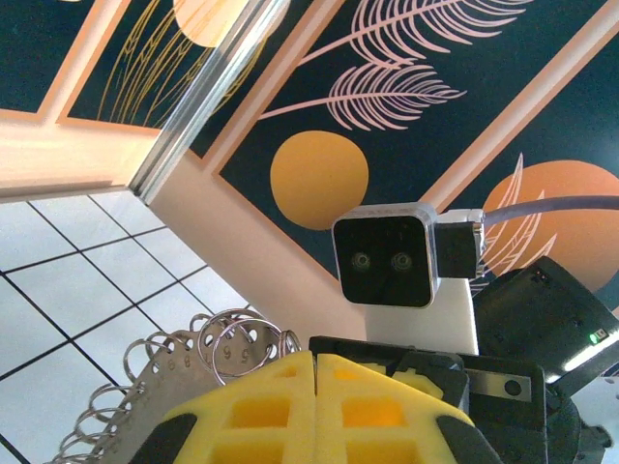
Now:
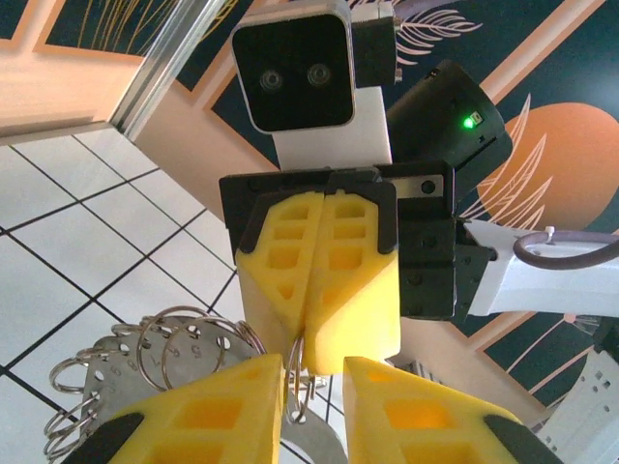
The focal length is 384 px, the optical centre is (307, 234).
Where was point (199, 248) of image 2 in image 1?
[192, 301]
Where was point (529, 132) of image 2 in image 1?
[526, 191]
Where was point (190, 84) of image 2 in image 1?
[201, 152]
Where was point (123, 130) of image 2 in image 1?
[139, 194]
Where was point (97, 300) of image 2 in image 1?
[74, 341]
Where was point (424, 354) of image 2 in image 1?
hidden
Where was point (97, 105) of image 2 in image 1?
[116, 171]
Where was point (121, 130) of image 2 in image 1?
[137, 193]
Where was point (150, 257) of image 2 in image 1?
[138, 306]
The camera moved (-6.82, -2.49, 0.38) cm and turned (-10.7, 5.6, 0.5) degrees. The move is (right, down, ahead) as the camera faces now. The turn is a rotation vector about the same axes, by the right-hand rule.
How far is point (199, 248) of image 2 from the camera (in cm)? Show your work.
In image 1: (192, 301)
Lens distortion: small
Without the rotation = (192, 301) rotated by (10.7, -5.6, -0.5) degrees = (152, 231)
Disparity in x = 152 − 199 = -47 px
Pixels from centre = 152 − 307 = -155 px
Depth = (focal length × move right − pixels from centre × move ahead) / disparity = (384 × (-6.82) − (-155) × 0.38) / (-47) = (-2618.88 − (-58.9)) / (-47) = -2559.98 / (-47) = 54.5 cm
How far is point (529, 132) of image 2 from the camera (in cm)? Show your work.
In image 1: (526, 191)
Lens distortion: small
Without the rotation = (526, 191) rotated by (10.7, -5.6, -0.5) degrees = (485, 118)
Disparity in x = 485 − 529 = -44 px
Pixels from centre = 485 − 307 = 178 px
Depth = (focal length × move right − pixels from centre × move ahead) / disparity = (384 × (-6.82) − 178 × 0.38) / (-44) = (-2618.88 − 67.64) / (-44) = -2686.52 / (-44) = 61.1 cm
